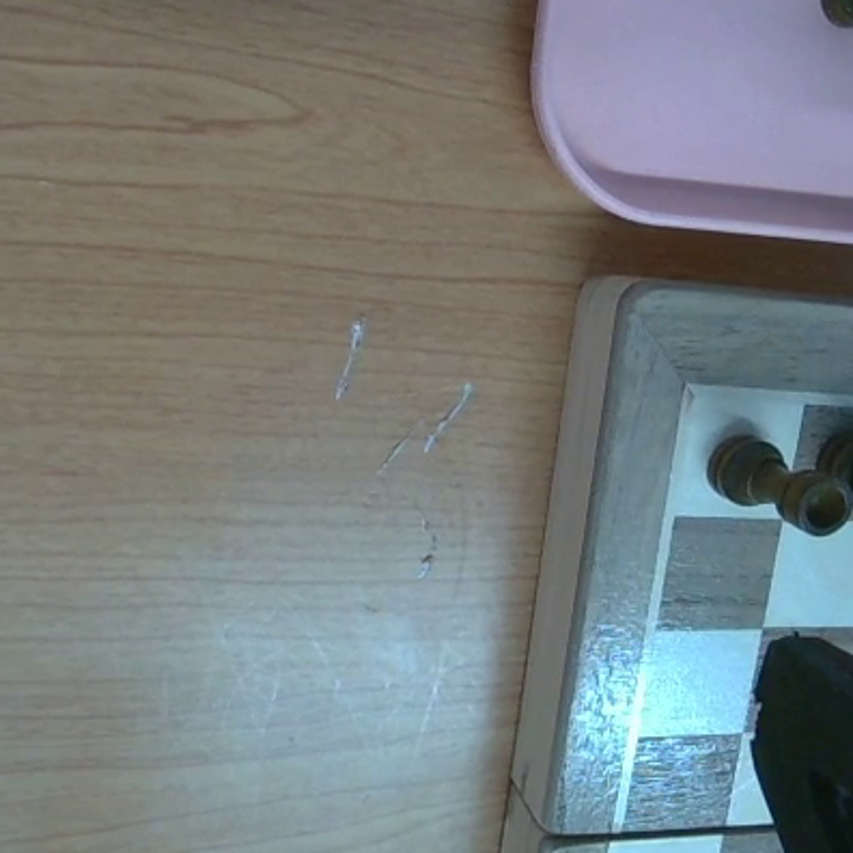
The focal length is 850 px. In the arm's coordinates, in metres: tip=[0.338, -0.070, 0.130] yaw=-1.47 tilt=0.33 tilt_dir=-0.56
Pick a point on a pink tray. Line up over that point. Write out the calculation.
Pink tray: pixel (703, 102)
Where the gripper would land: (271, 445)
Gap right in the picture ~ 0.108 m
Gap up in the picture ~ 0.085 m
Picture right, in the arm's axes = (cos(yaw), sin(yaw)) = (cos(-1.47), sin(-1.47)) = (0.101, -0.995)
Picture up, in the arm's axes = (-sin(yaw), cos(yaw)) = (0.995, 0.101)
Move = gap right * picture right + gap up * picture up = 0.108 * (0.101, -0.995) + 0.085 * (0.995, 0.101) = (0.095, -0.099) m
Goal = tip + move = (0.338, -0.070) + (0.095, -0.099) = (0.433, -0.169) m
Length of the move = sqrt(0.095**2 + (-0.099)**2) = 0.137 m
Already lined up (within 0.02 m)? 0.137 >= 0.02, so no
